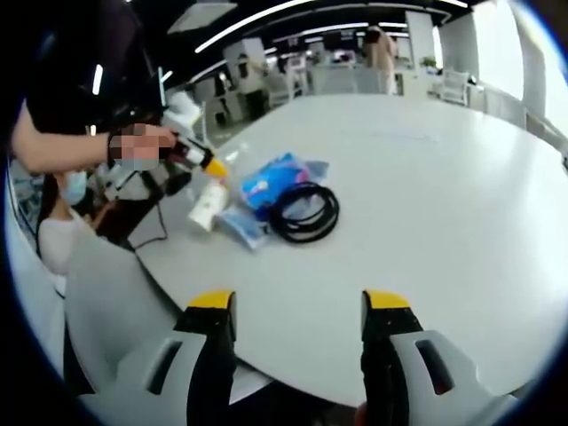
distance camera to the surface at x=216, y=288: 24 cm
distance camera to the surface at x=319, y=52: 252 cm
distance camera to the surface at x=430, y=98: 202 cm
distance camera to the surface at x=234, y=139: 68 cm
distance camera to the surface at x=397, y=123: 49 cm
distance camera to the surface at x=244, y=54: 259 cm
